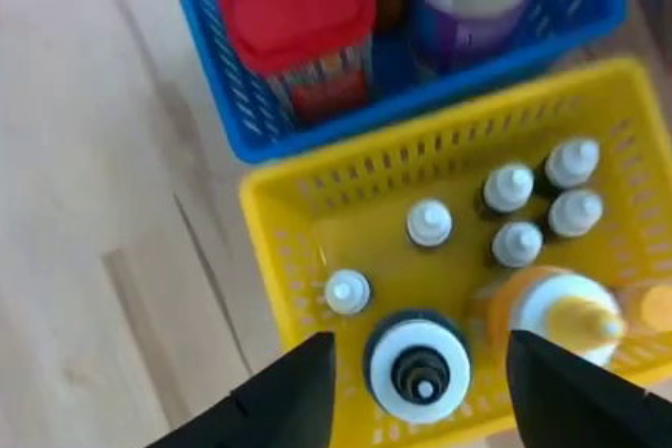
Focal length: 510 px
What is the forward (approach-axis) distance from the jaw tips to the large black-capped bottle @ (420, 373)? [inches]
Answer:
0.7
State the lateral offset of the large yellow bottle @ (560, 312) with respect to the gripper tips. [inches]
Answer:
1.4 to the right
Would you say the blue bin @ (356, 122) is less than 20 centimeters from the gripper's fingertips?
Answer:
yep
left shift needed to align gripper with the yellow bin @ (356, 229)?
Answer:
yep
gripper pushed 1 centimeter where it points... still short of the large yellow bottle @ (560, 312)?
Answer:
yep
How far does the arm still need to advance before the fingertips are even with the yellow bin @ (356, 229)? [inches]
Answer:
5.1
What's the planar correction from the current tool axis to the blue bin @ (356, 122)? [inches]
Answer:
0.8 to the left / 1.7 up
